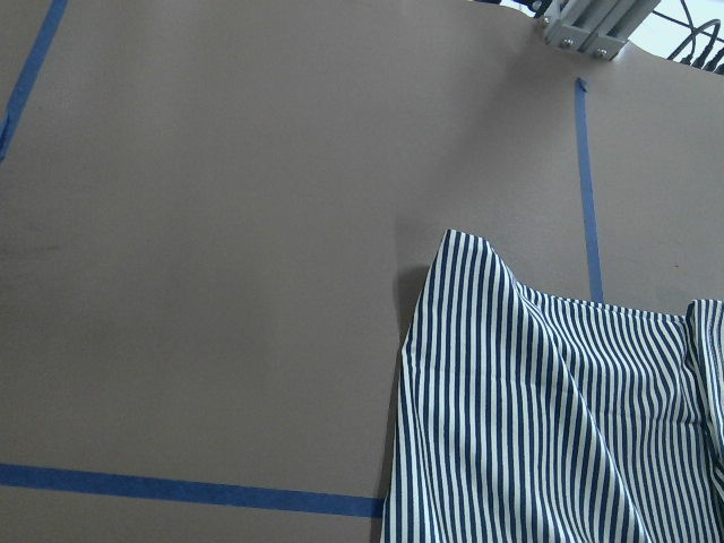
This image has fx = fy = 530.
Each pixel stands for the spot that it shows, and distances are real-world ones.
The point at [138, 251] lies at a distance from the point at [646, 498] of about 34.2 centimeters.
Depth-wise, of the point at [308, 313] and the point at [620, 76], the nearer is the point at [308, 313].
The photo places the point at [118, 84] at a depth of 34.5 centimeters.
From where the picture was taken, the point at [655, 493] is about 32.6 centimeters away.
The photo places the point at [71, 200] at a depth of 31.0 centimeters.
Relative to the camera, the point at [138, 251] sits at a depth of 30.8 centimeters.
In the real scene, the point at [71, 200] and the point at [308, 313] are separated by 15.4 centimeters, point to point.
